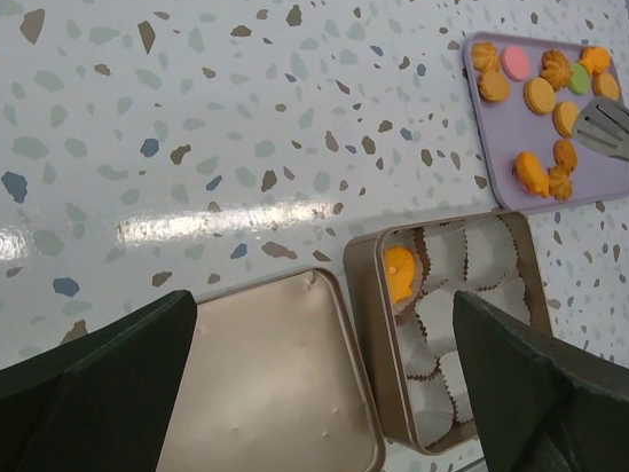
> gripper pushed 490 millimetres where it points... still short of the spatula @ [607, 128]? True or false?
False.
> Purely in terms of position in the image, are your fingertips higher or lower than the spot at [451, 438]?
Higher.
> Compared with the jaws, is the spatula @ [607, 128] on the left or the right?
right
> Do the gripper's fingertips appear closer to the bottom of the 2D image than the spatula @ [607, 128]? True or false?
True.
